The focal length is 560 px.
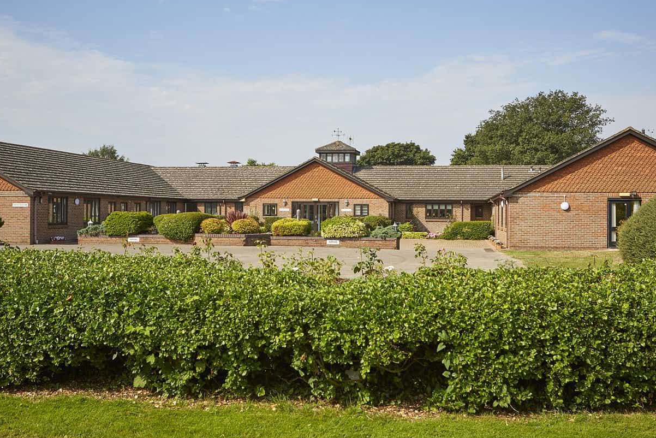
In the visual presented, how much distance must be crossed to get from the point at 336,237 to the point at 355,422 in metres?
23.1

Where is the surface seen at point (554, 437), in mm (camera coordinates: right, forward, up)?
(2042, 5074, -1967)

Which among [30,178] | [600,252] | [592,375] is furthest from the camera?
[30,178]

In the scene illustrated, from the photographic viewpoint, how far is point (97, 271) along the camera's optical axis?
22.0 feet

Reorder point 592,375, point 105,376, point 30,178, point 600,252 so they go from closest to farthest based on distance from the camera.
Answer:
1. point 592,375
2. point 105,376
3. point 600,252
4. point 30,178

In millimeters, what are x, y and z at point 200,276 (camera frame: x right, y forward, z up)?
(-1462, 6499, -661)

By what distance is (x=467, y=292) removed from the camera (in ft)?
18.7

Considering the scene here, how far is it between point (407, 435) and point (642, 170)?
25901 millimetres

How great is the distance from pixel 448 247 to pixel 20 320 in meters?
24.6

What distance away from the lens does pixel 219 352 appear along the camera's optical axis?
6.00 m

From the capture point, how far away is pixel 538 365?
218 inches

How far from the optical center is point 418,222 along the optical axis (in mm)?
40029

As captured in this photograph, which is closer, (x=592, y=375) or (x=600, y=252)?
(x=592, y=375)

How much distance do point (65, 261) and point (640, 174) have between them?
26337mm

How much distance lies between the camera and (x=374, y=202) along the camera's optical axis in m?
38.3

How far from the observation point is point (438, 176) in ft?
138

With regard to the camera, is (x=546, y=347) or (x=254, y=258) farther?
(x=254, y=258)

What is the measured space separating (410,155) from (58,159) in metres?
52.6

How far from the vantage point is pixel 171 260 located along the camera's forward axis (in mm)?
8117

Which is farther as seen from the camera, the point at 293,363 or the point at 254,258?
the point at 254,258

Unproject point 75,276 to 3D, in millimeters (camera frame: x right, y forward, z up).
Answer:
(-2915, 6550, -663)

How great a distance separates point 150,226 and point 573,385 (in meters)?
28.9

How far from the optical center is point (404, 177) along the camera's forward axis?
4265cm
